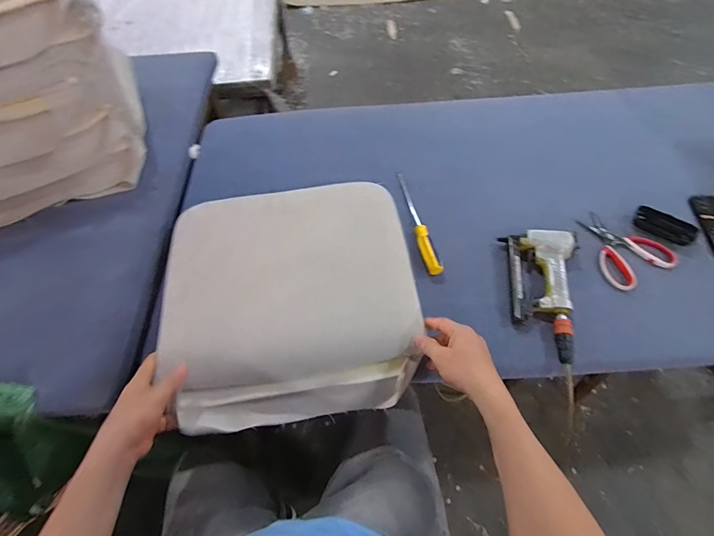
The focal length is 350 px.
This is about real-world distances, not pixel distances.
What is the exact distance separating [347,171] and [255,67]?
0.684m

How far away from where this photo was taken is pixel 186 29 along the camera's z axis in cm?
150.4

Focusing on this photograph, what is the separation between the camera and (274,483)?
1.037 meters

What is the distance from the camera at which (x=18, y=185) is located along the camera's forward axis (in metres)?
0.707

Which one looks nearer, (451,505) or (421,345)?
(421,345)

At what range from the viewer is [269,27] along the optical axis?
4.748 feet

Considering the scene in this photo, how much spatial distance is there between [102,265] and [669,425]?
1.642 metres

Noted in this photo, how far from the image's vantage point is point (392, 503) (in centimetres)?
51.2

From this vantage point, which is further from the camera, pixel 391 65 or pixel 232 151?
pixel 391 65

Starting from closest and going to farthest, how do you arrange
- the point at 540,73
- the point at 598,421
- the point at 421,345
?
the point at 421,345
the point at 598,421
the point at 540,73

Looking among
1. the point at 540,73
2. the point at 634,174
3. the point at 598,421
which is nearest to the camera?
the point at 634,174

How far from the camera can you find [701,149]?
807 mm

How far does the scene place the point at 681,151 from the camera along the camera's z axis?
0.816 m

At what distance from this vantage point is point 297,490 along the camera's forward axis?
104.8cm

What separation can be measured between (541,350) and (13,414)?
2.759 feet

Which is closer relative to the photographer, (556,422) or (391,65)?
(556,422)

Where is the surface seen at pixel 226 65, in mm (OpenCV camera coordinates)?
(-487, -755, 1302)

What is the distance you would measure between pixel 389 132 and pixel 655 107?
705mm

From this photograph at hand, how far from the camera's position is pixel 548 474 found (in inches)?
15.25

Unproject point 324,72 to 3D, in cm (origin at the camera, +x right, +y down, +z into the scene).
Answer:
(-22.4, -134.3, 240.1)

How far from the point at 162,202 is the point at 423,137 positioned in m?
0.651

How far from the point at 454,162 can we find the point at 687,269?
515 millimetres

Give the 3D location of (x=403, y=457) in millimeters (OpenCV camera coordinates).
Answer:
(76, 310, 572)
